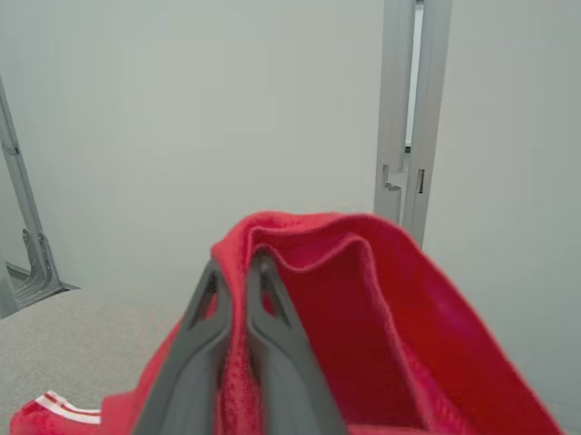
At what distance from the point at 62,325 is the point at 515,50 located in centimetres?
64.3

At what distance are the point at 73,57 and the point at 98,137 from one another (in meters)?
0.174

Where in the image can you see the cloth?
(399,367)

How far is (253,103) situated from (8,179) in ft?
2.639

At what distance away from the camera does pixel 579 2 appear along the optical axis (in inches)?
19.04

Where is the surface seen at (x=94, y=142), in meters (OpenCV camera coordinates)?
(-0.441, -0.172, 0.883)

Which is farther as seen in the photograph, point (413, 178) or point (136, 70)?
point (136, 70)

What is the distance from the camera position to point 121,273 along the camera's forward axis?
100.3 centimetres

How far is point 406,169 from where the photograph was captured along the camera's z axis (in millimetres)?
619

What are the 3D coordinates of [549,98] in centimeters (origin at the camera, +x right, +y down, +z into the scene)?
(29.3, -13.6, 52.2)

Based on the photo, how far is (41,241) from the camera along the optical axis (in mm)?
1119

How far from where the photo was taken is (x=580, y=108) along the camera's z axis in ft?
1.684

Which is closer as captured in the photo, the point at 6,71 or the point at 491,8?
the point at 491,8

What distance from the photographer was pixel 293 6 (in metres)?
0.607

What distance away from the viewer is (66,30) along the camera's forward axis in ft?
2.658

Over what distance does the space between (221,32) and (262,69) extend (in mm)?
93

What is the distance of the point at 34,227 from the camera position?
3.611 feet

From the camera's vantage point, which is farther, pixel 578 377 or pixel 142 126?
pixel 142 126
